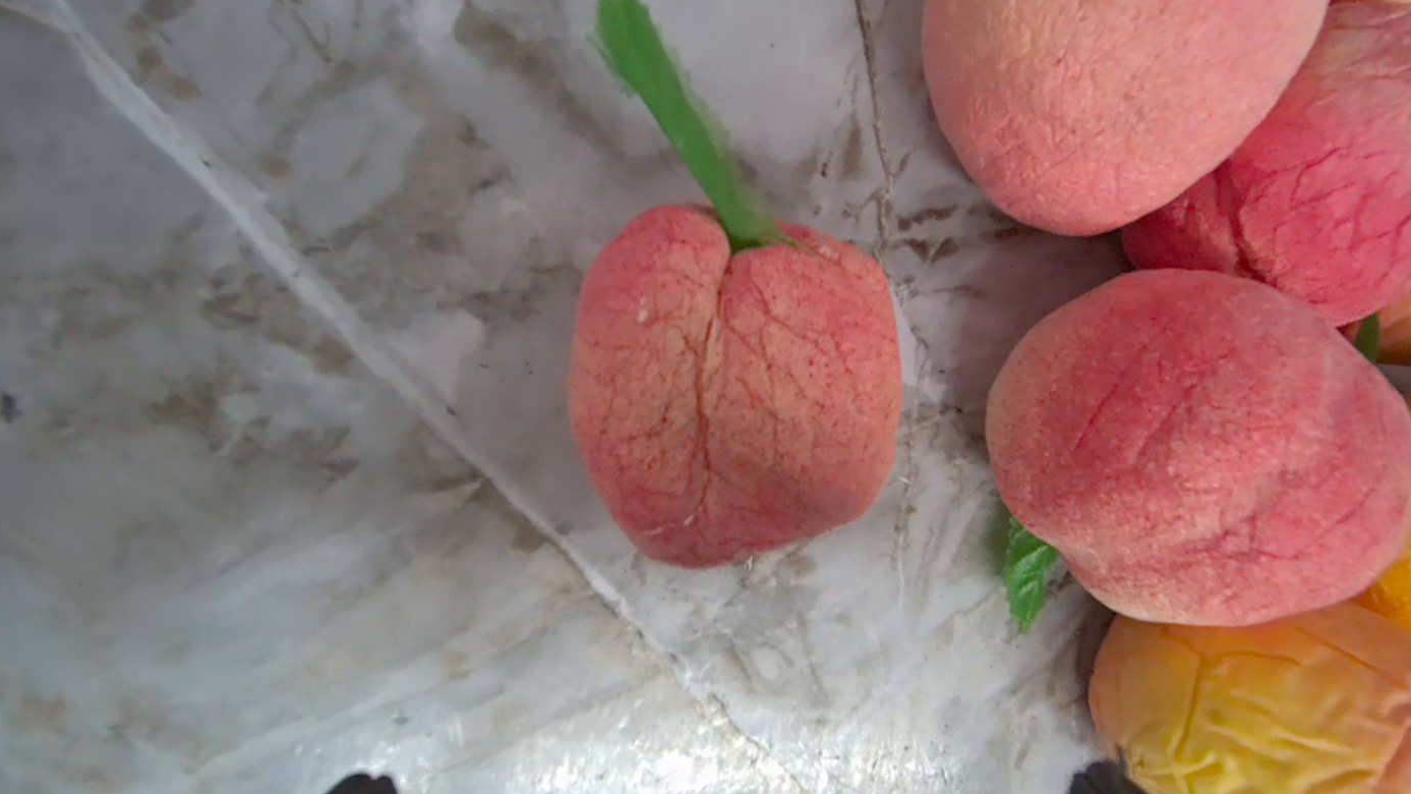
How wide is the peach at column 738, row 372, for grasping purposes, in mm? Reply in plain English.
A gripper closing on the peach at column 738, row 372 needs an opening of about 57 mm.
